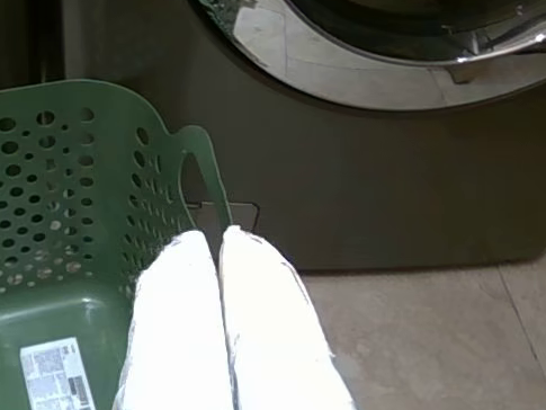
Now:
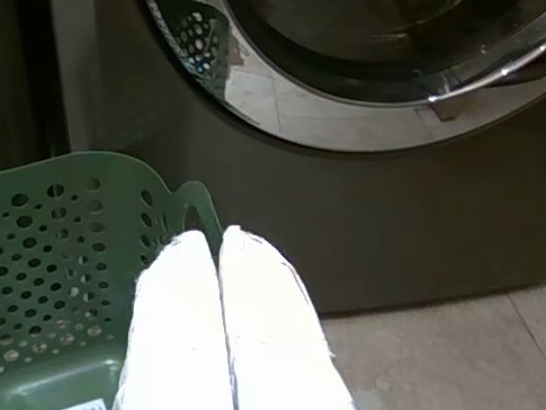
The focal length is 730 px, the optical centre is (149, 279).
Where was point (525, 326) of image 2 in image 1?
[511, 301]
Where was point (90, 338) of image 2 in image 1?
[68, 273]
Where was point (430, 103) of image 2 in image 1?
[452, 64]
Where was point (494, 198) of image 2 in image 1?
[501, 170]
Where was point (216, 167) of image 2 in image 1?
[218, 109]
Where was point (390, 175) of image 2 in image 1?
[398, 135]
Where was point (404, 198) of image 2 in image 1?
[409, 161]
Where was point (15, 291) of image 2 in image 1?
out of view
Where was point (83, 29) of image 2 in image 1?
out of view
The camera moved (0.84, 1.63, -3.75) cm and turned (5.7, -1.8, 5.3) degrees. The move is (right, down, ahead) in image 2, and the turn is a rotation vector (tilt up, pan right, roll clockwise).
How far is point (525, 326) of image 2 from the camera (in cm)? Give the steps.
Match in image 1: (511, 301)
Lens distortion: small
Without the rotation = (511, 301) rotated by (-5.7, 1.8, -5.3) degrees = (546, 339)
Parallax in x = 546 − 525 = 21 px
Pixels from centre = 546 − 149 = 397 px
Depth = (focal length × move right − pixels from centre × move ahead) ÷ parallax = (730 × 0.84 − 397 × (-3.75)) ÷ 21 = (613.2 − (-1488.75)) ÷ 21 = 2101.95 ÷ 21 = 100.1 cm
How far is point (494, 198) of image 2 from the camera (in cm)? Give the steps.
Match in image 1: (501, 170)
Lens distortion: small
Without the rotation = (501, 170) rotated by (-5.7, 1.8, -5.3) degrees = (517, 209)
Parallax in x = 517 − 494 = 23 px
Pixels from centre = 517 − 149 = 368 px
Depth = (focal length × move right − pixels from centre × move ahead) ÷ parallax = (730 × 0.84 − 368 × (-3.75)) ÷ 23 = (613.2 − (-1380)) ÷ 23 = 1993.2 ÷ 23 = 86.7 cm
